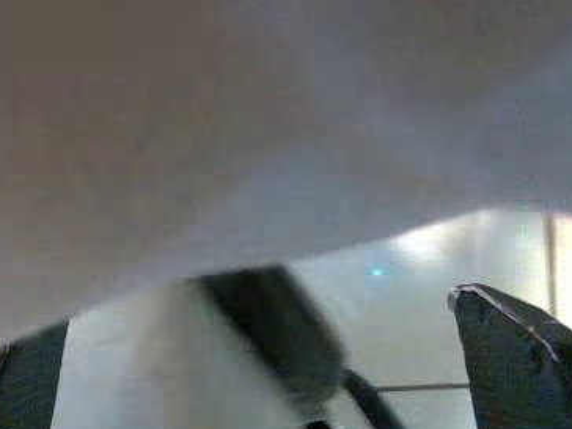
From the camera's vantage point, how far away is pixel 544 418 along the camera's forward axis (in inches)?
3.37

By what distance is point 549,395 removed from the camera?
0.09m

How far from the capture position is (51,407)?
0.09 m

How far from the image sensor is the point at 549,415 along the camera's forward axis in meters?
0.09

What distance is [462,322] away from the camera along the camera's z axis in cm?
11.3

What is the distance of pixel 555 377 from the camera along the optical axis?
84 mm
